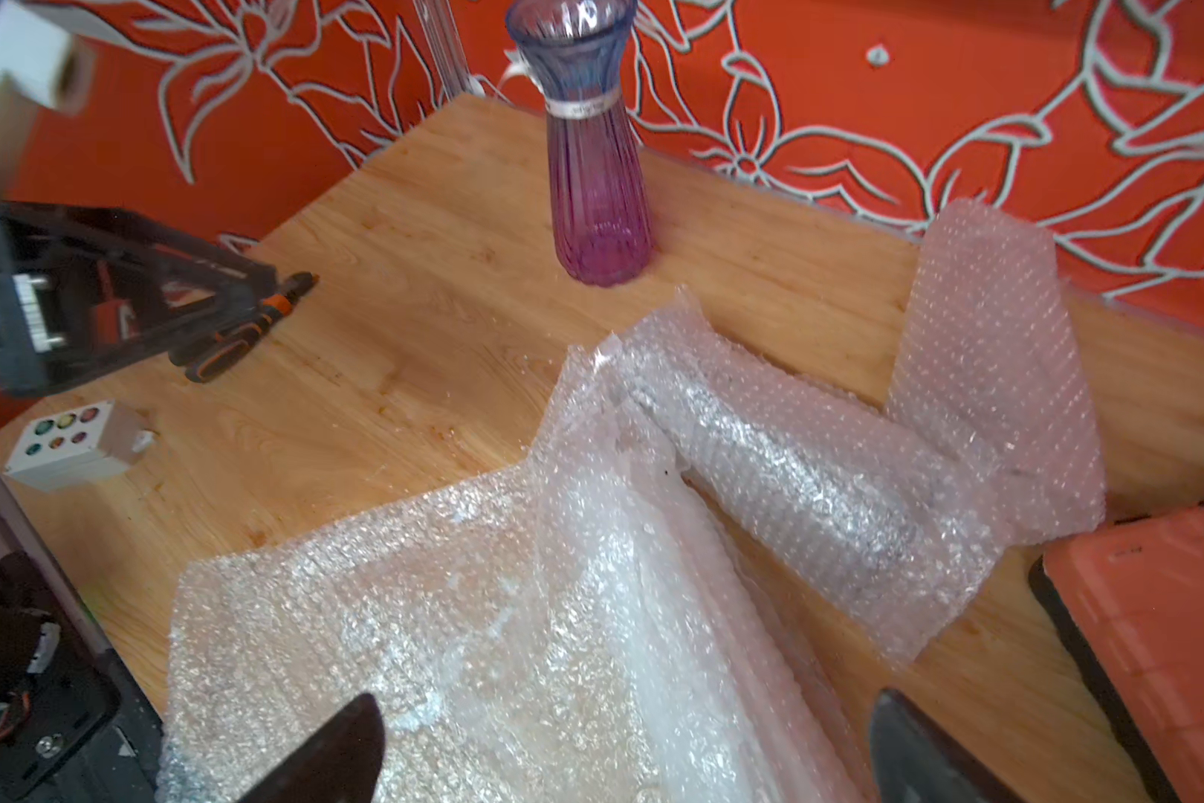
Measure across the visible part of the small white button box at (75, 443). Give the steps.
Actual size ≈ 6.5 cm
Endpoints: (67, 410), (86, 482)
Apparent size = √((86 − 67)² + (482 − 410)²) = 74 px
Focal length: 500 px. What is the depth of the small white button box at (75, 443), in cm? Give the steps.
Depth = focal length × actual size ÷ apparent size = 500 × 6.5 ÷ 74 = 43.9 cm
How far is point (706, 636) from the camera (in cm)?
27.5
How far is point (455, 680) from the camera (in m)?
0.353
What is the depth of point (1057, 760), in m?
0.299
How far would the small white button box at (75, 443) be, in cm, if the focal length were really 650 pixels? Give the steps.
Depth = focal length × actual size ÷ apparent size = 650 × 6.5 ÷ 74 = 57.1 cm
